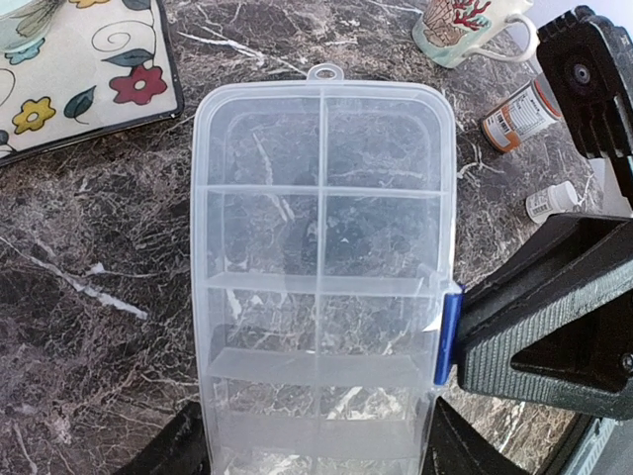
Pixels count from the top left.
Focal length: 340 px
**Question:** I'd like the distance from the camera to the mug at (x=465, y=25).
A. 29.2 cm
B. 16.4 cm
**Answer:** A

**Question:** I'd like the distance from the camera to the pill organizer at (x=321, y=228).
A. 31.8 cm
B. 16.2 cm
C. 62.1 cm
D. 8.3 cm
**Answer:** D

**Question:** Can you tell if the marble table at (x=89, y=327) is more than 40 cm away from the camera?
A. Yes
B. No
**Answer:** B

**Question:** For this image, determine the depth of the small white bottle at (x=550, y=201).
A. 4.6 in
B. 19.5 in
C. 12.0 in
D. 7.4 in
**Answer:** C

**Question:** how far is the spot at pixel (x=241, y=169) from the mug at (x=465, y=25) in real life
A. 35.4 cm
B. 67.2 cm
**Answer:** A

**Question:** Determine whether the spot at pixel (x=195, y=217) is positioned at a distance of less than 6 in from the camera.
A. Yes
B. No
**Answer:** A

